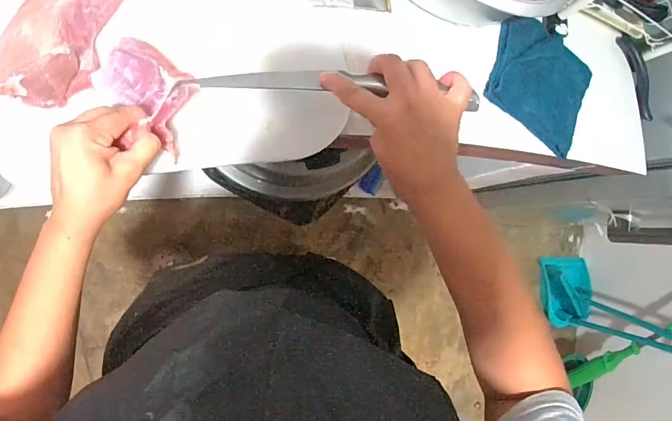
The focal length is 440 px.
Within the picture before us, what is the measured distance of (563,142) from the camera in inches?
18.72

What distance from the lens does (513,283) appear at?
1.104ft

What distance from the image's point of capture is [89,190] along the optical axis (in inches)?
11.05

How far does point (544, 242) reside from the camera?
1.480 metres

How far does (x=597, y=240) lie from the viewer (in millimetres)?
1427

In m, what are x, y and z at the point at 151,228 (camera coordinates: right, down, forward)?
(-0.557, 0.047, 1.246)

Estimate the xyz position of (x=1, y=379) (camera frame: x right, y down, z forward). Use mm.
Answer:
(-242, 122, 235)

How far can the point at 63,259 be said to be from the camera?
0.905 ft

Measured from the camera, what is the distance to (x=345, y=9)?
44.0 cm

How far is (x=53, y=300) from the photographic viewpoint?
0.887 ft

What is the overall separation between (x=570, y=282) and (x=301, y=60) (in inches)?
55.38

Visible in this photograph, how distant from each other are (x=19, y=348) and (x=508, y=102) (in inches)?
20.83

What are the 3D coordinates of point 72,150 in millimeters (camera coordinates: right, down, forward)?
(-184, -49, 271)

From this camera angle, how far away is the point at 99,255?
4.057 ft

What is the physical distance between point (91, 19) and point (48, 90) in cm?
8.4

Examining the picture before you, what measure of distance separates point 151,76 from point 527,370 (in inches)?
16.21

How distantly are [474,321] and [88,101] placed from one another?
15.79 inches
